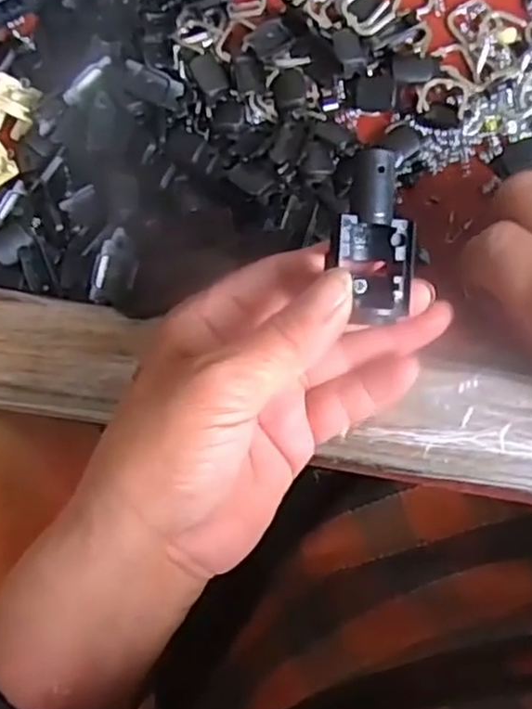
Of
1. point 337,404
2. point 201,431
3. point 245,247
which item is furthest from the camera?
point 245,247

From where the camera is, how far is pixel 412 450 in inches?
10.12

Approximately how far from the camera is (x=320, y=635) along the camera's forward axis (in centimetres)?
29.1

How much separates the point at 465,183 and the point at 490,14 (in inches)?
2.80

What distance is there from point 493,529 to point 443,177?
0.512 ft

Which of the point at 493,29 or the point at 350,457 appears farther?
the point at 493,29

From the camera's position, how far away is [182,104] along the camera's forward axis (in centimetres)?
28.1

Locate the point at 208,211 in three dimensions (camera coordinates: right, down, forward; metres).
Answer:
(-0.023, -0.056, 0.276)

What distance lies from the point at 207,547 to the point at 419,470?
0.086 m

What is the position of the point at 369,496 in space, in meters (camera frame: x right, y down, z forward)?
(0.049, 0.067, 0.336)

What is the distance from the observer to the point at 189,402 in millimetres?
194

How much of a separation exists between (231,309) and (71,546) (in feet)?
0.283

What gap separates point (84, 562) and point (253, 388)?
0.223ft

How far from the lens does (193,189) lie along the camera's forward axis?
0.276m

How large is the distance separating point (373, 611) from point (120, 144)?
0.700 feet

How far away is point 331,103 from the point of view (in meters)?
0.282

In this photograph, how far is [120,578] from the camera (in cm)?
20.1

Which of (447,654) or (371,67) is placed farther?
(371,67)

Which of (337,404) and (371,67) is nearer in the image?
(337,404)

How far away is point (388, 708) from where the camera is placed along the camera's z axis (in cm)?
24.7

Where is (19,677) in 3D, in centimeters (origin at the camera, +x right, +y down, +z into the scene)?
(-7.0, 9.2, 20.0)

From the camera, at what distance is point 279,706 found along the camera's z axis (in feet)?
0.892

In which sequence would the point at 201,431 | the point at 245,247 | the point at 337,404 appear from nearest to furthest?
the point at 201,431, the point at 337,404, the point at 245,247
